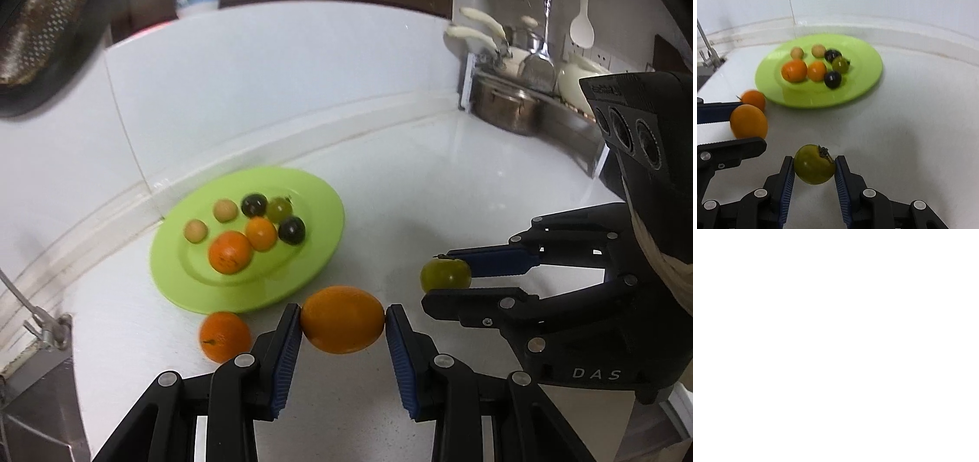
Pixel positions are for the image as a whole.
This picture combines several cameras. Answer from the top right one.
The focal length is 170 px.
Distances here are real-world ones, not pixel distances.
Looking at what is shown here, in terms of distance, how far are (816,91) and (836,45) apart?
0.138m

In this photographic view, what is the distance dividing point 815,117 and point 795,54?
0.477 ft

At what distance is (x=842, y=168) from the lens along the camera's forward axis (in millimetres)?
98

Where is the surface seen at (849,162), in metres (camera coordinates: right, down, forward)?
(0.013, 0.052, 0.183)

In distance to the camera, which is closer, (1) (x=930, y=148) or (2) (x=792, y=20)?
(1) (x=930, y=148)

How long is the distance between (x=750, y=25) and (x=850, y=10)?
0.263 meters

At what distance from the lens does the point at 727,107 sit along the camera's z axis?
0.124 m

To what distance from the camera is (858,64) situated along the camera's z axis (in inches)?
11.08

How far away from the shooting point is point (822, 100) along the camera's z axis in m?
0.223

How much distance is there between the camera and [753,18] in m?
0.350

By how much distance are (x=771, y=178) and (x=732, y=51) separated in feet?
1.509

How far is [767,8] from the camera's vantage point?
32.5 centimetres

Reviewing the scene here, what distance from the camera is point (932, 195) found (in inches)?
5.91

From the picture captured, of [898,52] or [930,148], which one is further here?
[898,52]

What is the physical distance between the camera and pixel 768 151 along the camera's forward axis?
19.3 centimetres

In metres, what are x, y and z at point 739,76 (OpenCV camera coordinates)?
(-0.199, -0.078, 0.303)

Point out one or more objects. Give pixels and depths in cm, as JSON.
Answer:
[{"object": "green tomato", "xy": [815, 165], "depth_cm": 10.2}]

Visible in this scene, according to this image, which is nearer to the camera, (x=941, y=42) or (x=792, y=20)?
(x=941, y=42)
